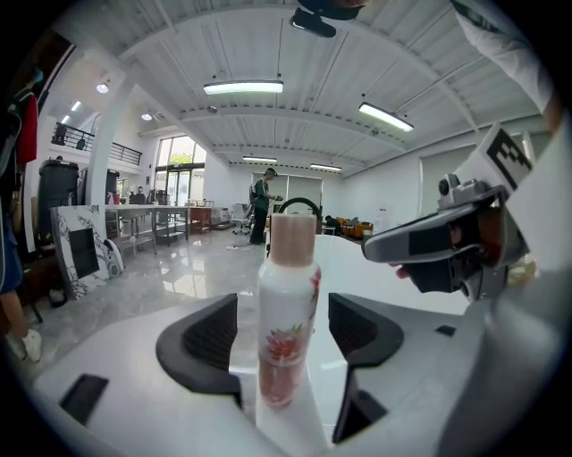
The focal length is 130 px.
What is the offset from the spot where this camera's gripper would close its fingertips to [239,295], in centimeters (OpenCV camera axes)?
(-48.3, 64.9, 116.0)

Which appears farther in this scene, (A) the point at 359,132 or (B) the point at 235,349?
(A) the point at 359,132

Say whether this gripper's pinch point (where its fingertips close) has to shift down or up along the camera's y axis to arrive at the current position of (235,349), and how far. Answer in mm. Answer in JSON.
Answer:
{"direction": "down", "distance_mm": 745}

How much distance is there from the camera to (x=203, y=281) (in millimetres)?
1391

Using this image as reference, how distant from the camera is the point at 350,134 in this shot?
3.07 meters

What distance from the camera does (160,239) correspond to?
2.30m

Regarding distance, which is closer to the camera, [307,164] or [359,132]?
[359,132]

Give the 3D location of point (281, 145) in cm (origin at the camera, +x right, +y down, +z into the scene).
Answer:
(-14.2, -290.8, 428.3)

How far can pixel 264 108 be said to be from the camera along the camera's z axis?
2.33 meters

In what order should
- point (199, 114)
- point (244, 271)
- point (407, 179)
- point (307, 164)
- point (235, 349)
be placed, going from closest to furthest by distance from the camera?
point (235, 349)
point (244, 271)
point (199, 114)
point (407, 179)
point (307, 164)

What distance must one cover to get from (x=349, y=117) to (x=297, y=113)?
3.977 feet

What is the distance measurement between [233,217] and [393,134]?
206.50 inches

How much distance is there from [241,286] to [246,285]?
64 millimetres

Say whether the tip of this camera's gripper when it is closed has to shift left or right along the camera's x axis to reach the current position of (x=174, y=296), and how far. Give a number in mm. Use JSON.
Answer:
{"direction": "left", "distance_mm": 1092}

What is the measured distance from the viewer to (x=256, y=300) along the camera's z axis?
1240 millimetres

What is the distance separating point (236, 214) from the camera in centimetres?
414.6

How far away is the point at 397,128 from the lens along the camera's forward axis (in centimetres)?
229.9

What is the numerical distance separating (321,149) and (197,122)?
4.00 meters

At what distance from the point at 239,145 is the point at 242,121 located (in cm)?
159.7

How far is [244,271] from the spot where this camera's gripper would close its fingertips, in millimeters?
1892

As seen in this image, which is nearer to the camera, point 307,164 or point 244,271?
point 244,271

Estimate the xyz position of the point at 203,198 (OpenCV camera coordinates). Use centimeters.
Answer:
(-381.5, -136.4, 560.2)

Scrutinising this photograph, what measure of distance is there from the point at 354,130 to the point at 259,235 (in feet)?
11.26

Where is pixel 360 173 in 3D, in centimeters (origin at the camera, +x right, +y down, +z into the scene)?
(322.6, -236.6, 518.9)

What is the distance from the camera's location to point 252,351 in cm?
68.8

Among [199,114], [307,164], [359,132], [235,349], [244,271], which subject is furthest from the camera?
[307,164]

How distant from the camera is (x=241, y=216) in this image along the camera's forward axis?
415.0 centimetres
